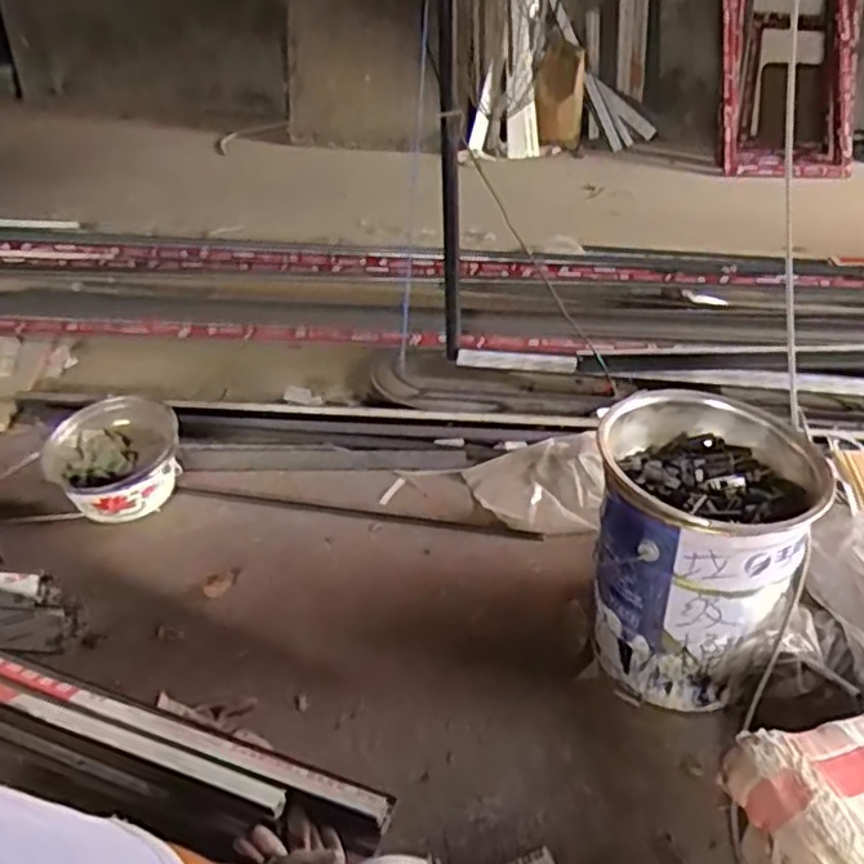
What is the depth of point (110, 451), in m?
1.416
